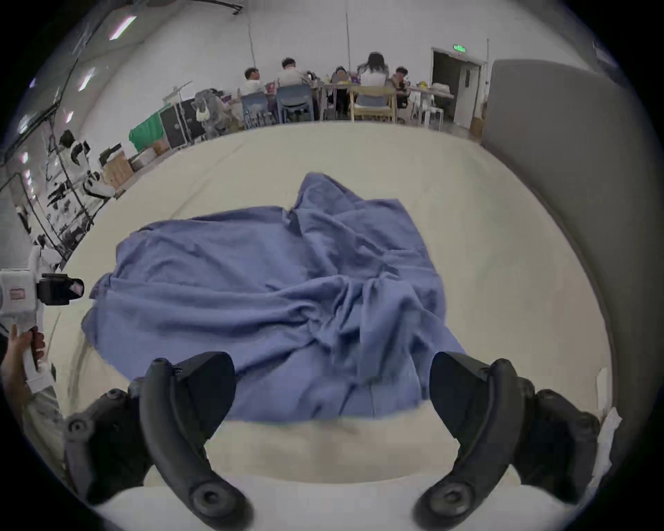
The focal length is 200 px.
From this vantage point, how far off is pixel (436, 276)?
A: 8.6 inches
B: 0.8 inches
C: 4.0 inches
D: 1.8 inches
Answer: A
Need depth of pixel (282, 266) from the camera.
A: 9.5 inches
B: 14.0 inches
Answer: A
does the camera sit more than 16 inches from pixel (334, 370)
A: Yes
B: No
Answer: B
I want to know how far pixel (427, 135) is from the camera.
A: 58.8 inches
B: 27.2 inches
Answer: B
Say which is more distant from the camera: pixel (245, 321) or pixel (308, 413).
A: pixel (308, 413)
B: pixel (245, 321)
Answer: B
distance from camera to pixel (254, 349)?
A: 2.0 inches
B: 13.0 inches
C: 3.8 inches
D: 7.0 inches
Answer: D
